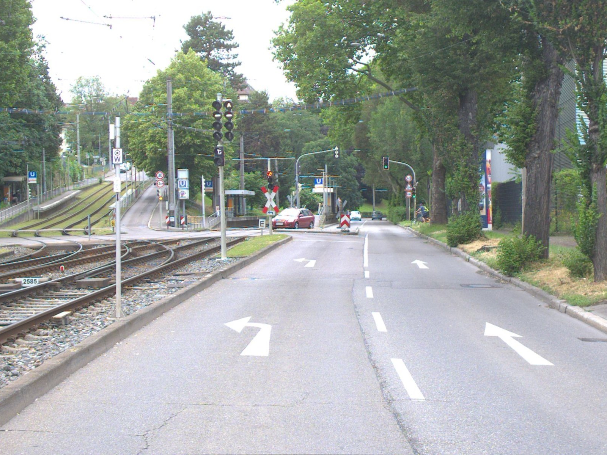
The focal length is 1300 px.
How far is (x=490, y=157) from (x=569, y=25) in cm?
3382

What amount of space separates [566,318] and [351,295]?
16.3 feet

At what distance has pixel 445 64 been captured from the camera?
1803 inches

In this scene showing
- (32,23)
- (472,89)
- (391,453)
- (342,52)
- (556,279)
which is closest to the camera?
(391,453)

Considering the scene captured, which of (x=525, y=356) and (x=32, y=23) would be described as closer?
(x=525, y=356)

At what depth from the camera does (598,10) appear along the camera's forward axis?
20.8m

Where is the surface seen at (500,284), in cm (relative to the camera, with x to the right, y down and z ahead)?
(426, 122, 2821)

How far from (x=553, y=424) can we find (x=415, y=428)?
1117 millimetres

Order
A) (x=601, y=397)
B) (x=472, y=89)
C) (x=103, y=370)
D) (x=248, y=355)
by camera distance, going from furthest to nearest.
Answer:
(x=472, y=89) → (x=248, y=355) → (x=103, y=370) → (x=601, y=397)

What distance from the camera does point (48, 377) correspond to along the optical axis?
418 inches

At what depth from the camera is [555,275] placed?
87.3 feet

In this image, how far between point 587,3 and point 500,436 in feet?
45.9

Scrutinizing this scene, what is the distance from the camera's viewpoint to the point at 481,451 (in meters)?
8.55

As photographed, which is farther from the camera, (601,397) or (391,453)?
(601,397)

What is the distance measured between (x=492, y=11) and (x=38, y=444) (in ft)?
72.2

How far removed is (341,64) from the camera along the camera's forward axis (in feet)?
215

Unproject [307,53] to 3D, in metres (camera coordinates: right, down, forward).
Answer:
(0.19, -8.77, 65.90)

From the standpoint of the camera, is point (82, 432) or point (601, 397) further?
point (601, 397)

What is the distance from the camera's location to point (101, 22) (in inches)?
1166

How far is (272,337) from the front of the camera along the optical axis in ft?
52.5

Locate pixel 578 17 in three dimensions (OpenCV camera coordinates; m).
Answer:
(4.63, -3.51, 21.91)

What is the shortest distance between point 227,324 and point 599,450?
371 inches

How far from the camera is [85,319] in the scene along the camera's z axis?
1861 cm
